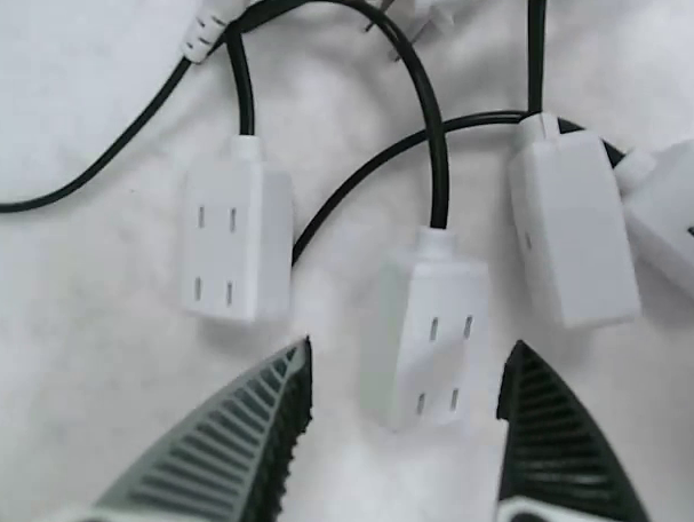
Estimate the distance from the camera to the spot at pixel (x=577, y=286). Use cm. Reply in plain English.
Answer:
I'd estimate 12.1 cm.
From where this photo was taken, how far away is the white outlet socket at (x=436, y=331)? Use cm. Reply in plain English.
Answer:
Around 12.3 cm.
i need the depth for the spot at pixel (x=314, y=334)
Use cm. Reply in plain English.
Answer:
15.3 cm.
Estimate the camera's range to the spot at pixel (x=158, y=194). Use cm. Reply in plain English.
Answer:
I'd estimate 15.3 cm.
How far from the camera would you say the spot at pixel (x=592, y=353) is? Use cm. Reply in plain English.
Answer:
The camera is 14.5 cm from the spot at pixel (x=592, y=353).
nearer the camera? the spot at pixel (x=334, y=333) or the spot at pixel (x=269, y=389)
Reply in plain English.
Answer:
The spot at pixel (x=269, y=389) is closer.
